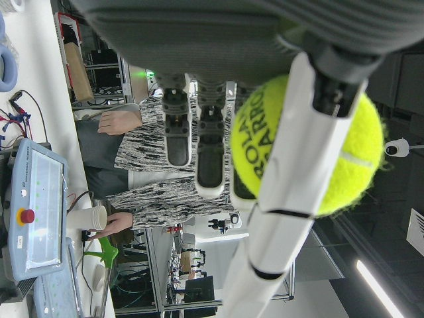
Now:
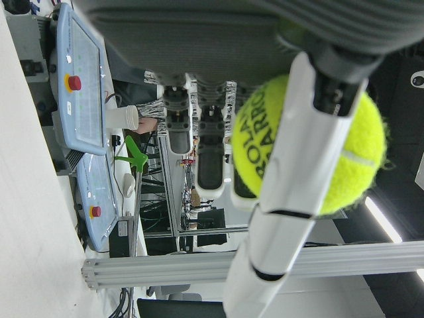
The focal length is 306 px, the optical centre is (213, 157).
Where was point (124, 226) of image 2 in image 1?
out of view
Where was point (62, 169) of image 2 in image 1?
[13, 296]
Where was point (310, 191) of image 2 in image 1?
moved
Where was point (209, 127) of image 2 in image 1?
moved
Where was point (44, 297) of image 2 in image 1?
out of view
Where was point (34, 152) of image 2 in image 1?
out of view
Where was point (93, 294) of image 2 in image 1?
out of view
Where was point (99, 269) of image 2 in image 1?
out of view
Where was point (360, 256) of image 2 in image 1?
out of view
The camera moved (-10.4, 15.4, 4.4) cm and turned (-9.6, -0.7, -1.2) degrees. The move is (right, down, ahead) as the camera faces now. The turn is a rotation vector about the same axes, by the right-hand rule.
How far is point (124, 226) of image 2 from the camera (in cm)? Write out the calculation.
Same point in image 1: out of view, so can't triangulate
Depth by eye: about 105.6 cm
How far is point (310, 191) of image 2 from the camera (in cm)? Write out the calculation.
Same point in image 1: it moved, so can't triangulate
Depth by eye: about 7.8 cm
